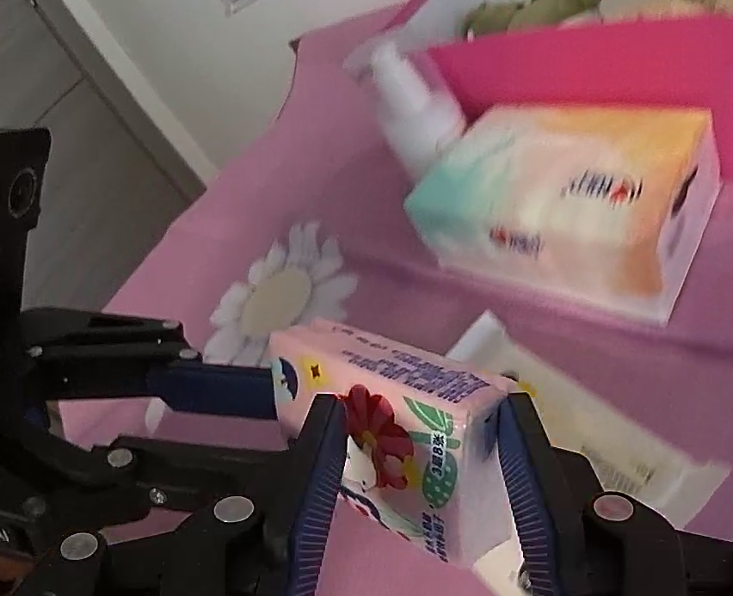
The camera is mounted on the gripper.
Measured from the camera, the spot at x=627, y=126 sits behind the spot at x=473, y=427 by 0.09 m.
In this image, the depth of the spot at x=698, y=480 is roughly 0.14 m.
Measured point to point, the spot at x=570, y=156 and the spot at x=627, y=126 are 0.03 m apart.
